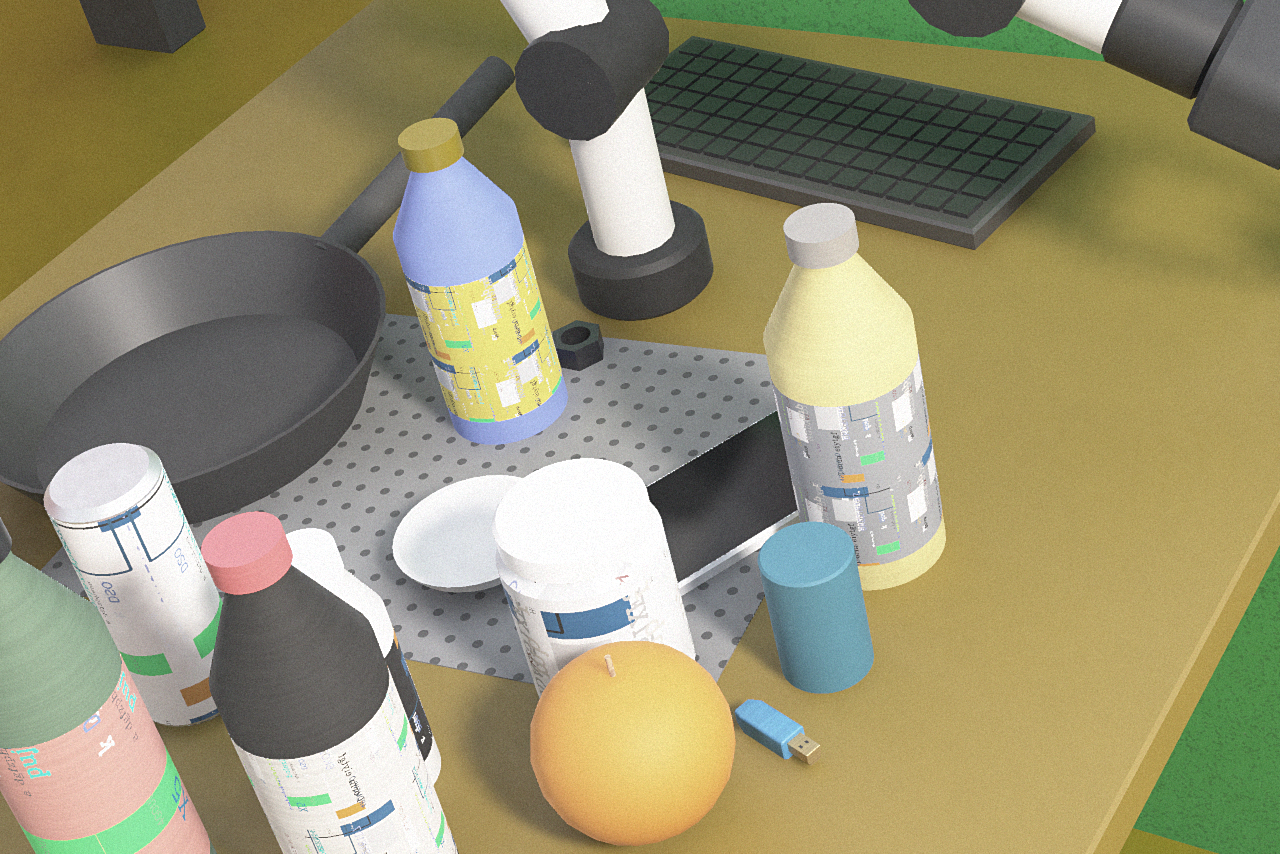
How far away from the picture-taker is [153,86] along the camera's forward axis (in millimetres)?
3257

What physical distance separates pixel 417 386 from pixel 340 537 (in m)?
0.124

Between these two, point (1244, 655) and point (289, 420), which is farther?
point (1244, 655)

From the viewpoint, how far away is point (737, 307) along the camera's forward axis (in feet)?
3.819

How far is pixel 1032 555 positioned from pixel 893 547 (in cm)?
6.6

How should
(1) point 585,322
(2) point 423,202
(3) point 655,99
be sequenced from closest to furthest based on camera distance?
1. (2) point 423,202
2. (1) point 585,322
3. (3) point 655,99

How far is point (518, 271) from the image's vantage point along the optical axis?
1.061m

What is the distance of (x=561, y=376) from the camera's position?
3.668 ft

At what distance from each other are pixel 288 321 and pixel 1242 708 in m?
0.801

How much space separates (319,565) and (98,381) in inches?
16.98

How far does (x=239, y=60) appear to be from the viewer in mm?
3268

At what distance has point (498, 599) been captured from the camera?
1010mm

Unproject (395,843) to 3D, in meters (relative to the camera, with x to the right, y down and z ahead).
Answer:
(-0.095, 0.161, 0.819)

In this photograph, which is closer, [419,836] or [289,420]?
[419,836]

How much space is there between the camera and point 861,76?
1.303 metres

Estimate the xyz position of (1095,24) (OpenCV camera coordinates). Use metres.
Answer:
(0.204, -0.181, 0.949)

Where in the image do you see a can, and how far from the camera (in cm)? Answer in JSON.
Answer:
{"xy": [141, 574], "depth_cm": 92.5}

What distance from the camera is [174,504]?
0.933m

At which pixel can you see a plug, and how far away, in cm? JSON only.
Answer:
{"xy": [776, 731], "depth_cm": 89.1}
